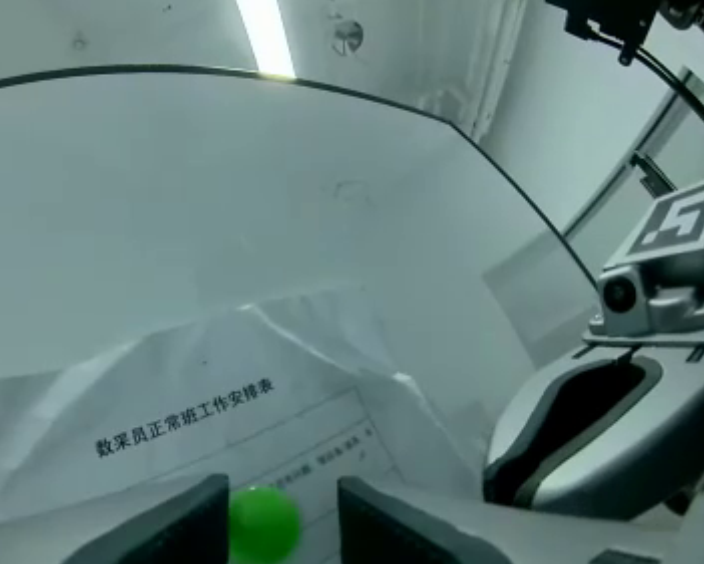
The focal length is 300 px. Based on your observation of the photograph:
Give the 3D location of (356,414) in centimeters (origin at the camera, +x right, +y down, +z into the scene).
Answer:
(0.3, 6.2, 13.5)

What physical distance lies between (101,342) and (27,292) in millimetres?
51

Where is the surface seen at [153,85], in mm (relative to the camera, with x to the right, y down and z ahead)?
(-197, -220, 256)

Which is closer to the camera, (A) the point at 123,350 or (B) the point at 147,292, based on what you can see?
(A) the point at 123,350

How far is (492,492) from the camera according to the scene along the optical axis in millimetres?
87

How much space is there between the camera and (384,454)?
129mm

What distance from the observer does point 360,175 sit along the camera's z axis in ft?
0.947

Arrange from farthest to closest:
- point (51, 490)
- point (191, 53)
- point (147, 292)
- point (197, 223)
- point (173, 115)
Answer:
point (191, 53) > point (173, 115) > point (197, 223) > point (147, 292) > point (51, 490)

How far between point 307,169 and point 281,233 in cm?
9.3

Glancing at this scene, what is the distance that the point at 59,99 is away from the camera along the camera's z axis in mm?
187

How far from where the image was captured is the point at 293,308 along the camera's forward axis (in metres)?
0.157

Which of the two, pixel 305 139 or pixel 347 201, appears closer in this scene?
pixel 347 201

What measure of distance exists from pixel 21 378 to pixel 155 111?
9.94 inches

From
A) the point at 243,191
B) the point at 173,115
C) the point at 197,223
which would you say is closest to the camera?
the point at 197,223

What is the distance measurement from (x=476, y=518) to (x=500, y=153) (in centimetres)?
360.1

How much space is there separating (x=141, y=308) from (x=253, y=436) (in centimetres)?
7.9

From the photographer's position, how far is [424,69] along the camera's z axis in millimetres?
2719

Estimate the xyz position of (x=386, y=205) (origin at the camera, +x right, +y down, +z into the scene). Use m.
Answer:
(0.031, -0.068, 0.274)

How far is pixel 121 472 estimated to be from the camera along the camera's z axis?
2.94 inches

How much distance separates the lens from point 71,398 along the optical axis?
79mm

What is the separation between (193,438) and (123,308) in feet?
0.228

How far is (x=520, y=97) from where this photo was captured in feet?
8.478

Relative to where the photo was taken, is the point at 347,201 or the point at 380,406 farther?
the point at 347,201
